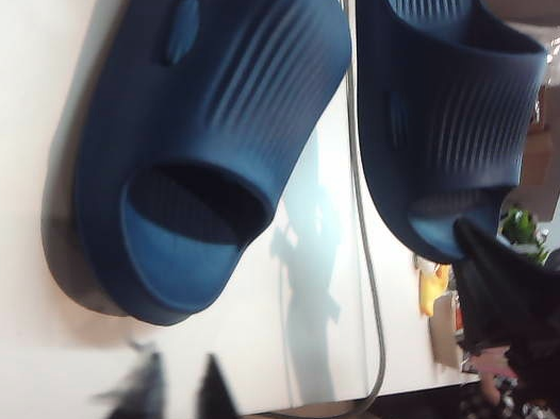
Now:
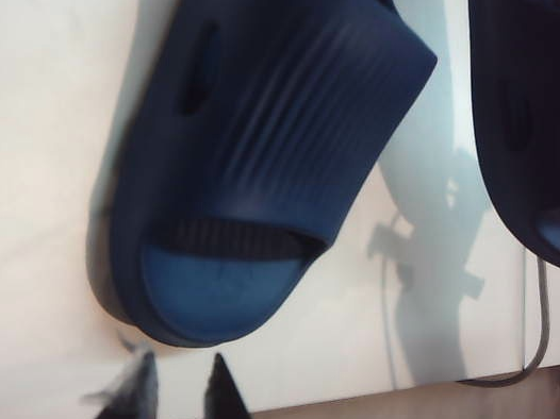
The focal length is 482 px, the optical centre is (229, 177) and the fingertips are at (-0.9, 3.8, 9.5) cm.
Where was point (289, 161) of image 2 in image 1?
[260, 119]
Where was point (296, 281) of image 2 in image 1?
[235, 264]
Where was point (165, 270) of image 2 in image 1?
[137, 229]
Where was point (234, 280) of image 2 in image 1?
[187, 254]
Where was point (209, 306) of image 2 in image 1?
[171, 275]
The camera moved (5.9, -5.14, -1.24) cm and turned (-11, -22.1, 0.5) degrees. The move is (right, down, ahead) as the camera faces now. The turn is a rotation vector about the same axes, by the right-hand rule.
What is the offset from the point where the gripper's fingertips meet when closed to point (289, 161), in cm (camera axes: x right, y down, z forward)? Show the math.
Match in image 1: (260, 119)
Lens distortion: small
With the camera's turn undone = (260, 119) rotated by (11, 22.1, -0.5) degrees = (468, 7)
Parallax in x = 468 − 289 = 179 px
Pixels from centre = 468 − 229 = 239 px
Depth = (focal length × move right − pixels from centre × move ahead) ÷ parallax = (482 × 5.9 − 239 × (-1.24)) ÷ 179 = (2843.8 − (-296.36)) ÷ 179 = 3140.16 ÷ 179 = 17.5 cm
Right of the camera = (x − centre x) × depth ÷ focal length = (289 − 229) × 17.5 ÷ 482 = 2.2 cm
Down from the camera = (y − centre y) × depth ÷ focal length = (161 − 177) × 17.5 ÷ 482 = -0.6 cm
Offset = (right, down, depth) − fingertips = (2.2, -0.6, 17.5) − (-0.9, 3.8, 9.5) = (3.1, -4.4, 8.0) cm
Between the fingers? no
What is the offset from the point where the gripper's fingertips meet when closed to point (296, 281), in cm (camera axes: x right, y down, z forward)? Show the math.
Match in image 1: (235, 264)
Lens distortion: small
With the camera's turn undone = (235, 264) rotated by (11, 22.1, -0.5) degrees = (431, 172)
Parallax in x = 431 − 296 = 135 px
Pixels from centre = 431 − 229 = 202 px
Depth = (focal length × move right − pixels from centre × move ahead) ÷ parallax = (482 × 5.9 − 202 × (-1.24)) ÷ 135 = (2843.8 − (-250.48)) ÷ 135 = 3094.28 ÷ 135 = 22.9 cm
Right of the camera = (x − centre x) × depth ÷ focal length = (296 − 229) × 22.9 ÷ 482 = 3.2 cm
Down from the camera = (y − centre y) × depth ÷ focal length = (281 − 177) × 22.9 ÷ 482 = 4.9 cm
Offset = (right, down, depth) − fingertips = (3.2, 4.9, 22.9) − (-0.9, 3.8, 9.5) = (4.1, 1.1, 13.4) cm
Between the fingers? no
